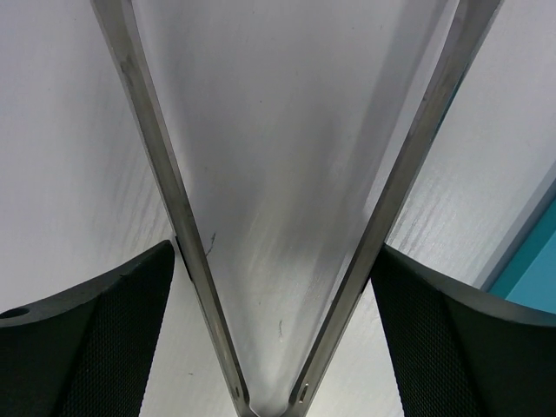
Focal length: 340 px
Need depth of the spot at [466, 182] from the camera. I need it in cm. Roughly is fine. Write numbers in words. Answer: Fourteen centimetres.
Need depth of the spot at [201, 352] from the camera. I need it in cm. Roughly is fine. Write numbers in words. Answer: Seventeen centimetres.
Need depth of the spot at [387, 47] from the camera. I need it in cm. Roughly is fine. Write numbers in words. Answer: Twelve centimetres.
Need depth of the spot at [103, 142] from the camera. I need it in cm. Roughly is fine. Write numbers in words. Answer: Fourteen centimetres.
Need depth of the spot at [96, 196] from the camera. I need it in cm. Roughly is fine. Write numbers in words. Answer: Fourteen centimetres.
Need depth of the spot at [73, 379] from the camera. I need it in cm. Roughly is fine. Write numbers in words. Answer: Eight centimetres.
